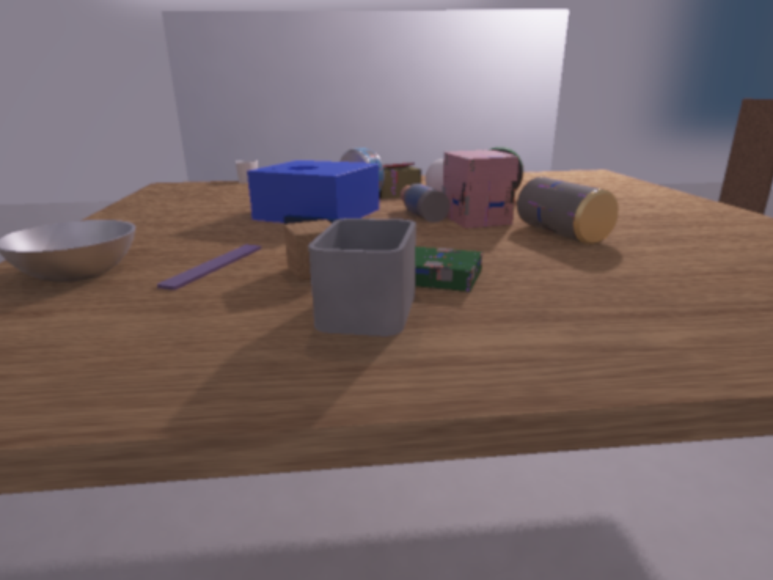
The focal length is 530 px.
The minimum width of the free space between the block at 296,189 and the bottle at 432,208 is 3.4 centimetres.
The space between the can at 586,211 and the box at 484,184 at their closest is 0.9 centimetres.
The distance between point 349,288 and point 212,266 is 23.3 centimetres.
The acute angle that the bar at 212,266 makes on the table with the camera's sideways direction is 69 degrees.
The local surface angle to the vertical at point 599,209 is 0 degrees.
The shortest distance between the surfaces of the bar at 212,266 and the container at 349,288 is 15.1 centimetres.
